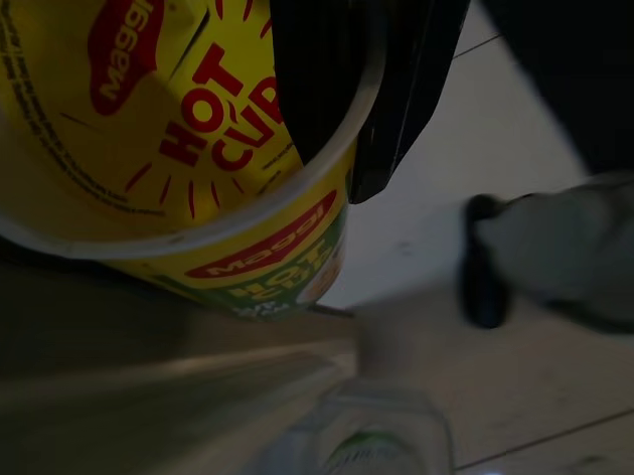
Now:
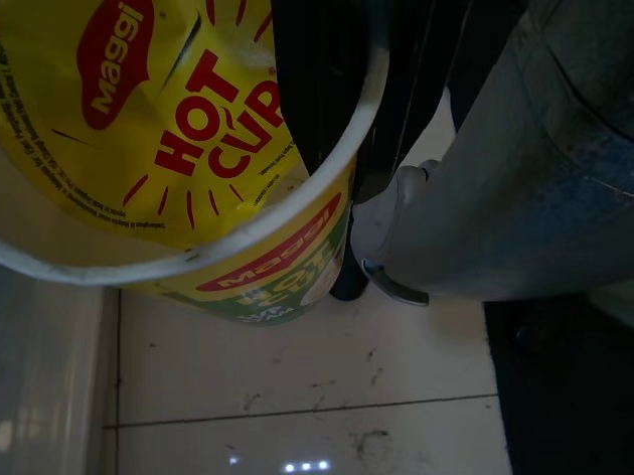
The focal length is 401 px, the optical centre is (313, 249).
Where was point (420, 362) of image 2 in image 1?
[605, 371]
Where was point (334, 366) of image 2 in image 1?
[512, 400]
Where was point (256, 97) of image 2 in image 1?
moved
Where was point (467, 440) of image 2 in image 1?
out of view
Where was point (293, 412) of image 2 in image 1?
[485, 458]
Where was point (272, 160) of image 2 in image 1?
moved
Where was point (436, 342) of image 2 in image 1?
[615, 344]
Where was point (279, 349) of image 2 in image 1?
[447, 397]
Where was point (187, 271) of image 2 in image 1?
on the gripper
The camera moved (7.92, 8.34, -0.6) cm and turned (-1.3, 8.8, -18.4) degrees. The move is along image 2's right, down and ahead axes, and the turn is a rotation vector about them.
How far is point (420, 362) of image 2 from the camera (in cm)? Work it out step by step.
Same point in image 1: (605, 371)
Lens distortion: small
Without the rotation = (605, 371) rotated by (1.3, -8.8, 18.4) degrees = (473, 420)
Parallax in y = 420 - 362 = 58 px
Pixels from centre = 420 - 249 = 171 px
Depth = (focal length * move down - pixels from centre * move ahead) / parallax = (401 * 8.34 - 171 * (-0.6)) / 58 = (3344.34 - (-102.6)) / 58 = 3446.94 / 58 = 59.4 cm
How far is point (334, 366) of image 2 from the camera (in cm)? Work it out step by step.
Same point in image 1: (512, 400)
Lens distortion: small
Without the rotation = (512, 400) rotated by (1.3, -8.8, 18.4) degrees = (388, 425)
Parallax in y = 425 - 366 = 59 px
Pixels from centre = 425 - 249 = 176 px
Depth = (focal length * move down - pixels from centre * move ahead) / parallax = (401 * 8.34 - 176 * (-0.6)) / 59 = (3344.34 - (-105.6)) / 59 = 3449.94 / 59 = 58.5 cm
